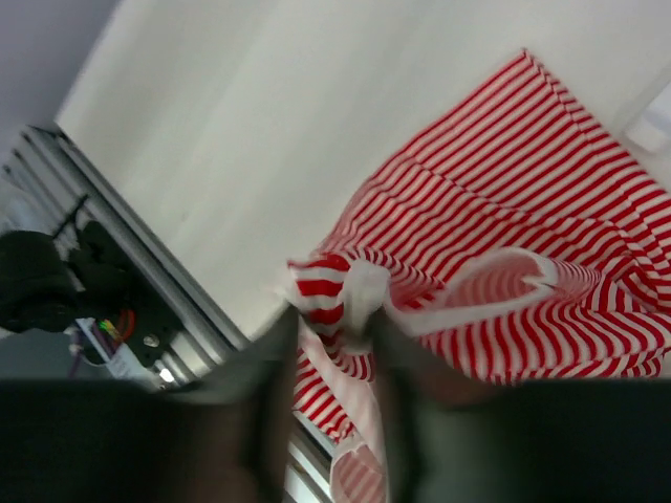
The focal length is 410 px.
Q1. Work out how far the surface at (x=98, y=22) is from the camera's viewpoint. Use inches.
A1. 22.1 in

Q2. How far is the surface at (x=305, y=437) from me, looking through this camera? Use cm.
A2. 38.2 cm

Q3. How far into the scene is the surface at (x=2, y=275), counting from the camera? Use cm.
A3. 35.1 cm

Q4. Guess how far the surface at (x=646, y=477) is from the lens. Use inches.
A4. 2.0 in

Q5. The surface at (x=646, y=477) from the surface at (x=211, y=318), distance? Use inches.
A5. 4.5 in

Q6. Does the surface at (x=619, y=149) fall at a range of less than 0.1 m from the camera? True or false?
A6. False

